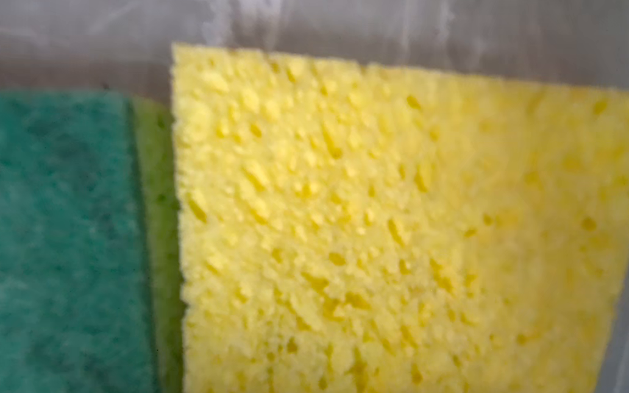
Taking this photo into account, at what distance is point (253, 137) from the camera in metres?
0.07

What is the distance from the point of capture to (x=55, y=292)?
76mm

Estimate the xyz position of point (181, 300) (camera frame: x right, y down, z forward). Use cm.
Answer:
(-2.4, 1.8, 8.0)

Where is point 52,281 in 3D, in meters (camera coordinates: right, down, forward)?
(-0.042, 0.014, 0.075)

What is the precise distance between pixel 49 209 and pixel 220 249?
27mm

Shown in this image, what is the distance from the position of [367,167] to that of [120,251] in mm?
42

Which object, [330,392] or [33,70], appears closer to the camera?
[330,392]

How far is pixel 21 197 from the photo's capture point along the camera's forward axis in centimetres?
7.5

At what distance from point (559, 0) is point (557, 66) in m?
0.01

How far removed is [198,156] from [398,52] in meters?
0.04

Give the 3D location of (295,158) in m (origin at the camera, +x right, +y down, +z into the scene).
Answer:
(-0.002, -0.005, 0.069)

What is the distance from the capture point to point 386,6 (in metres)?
0.08

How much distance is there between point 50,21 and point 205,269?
0.176ft

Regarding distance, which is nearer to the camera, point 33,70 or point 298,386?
point 298,386

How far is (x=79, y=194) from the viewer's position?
0.241 ft

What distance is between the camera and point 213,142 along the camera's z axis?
0.234ft

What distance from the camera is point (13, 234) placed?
0.248 feet

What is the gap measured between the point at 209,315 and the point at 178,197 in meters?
0.02

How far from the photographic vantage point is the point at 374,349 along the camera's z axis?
7.0 centimetres

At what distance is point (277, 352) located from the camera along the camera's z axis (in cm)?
7.2

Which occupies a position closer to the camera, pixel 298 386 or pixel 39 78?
pixel 298 386
